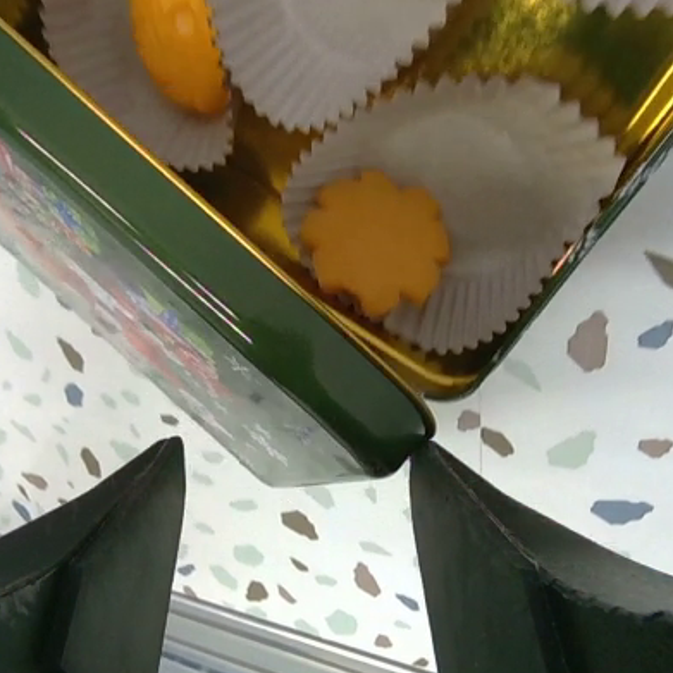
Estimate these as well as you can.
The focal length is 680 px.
Which piece, right or left, would the orange cookie at (374, 236) land in if the picture were sliced top to bottom at a point between the white paper cup at (518, 171) and the orange cookie at (374, 236)? -> left
In a depth visualization where nearer surfaces are drawn brighter, which would appear darker, the orange cookie at (374, 236) or the lid at (109, 228)? -> the orange cookie
If the orange cookie at (374, 236) is handed over to where the white paper cup at (518, 171) sits, which way does it travel in the image, left or right? -> right
To make the centring error on the lid at (109, 228) worse, should the camera be rotated left or right? -> right
